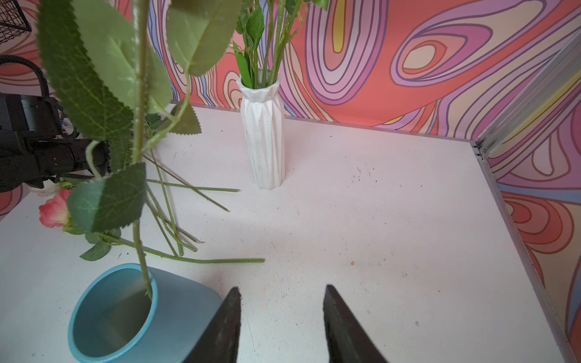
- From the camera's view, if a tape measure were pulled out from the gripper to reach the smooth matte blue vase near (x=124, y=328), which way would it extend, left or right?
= left
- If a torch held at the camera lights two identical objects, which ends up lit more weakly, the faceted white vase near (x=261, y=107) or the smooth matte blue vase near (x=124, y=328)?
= the faceted white vase
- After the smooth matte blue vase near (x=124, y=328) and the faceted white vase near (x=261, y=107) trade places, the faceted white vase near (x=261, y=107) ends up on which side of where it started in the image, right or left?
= left
